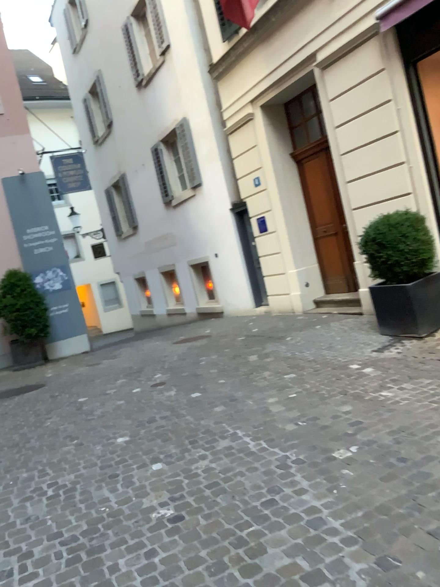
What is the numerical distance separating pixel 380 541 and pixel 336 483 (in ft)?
1.74

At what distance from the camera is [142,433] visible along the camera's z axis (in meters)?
3.91

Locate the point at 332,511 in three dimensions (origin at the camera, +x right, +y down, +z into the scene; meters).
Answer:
(0.55, 1.08, 2.36)

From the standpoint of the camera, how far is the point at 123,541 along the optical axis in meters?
2.42

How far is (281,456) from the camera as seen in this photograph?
306 centimetres

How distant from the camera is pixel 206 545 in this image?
88.7 inches

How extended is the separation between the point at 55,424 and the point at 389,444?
3.11 metres

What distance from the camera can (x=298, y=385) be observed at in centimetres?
454

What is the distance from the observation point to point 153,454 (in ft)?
11.3

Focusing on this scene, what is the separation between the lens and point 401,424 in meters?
3.27

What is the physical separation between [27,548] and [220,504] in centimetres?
100

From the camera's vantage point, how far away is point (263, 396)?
14.4ft

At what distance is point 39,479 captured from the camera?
3352mm

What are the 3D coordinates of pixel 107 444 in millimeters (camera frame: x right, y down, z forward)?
(-856, 1215, 3785)

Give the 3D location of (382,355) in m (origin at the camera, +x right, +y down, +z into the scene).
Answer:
(1.66, 0.69, 4.97)
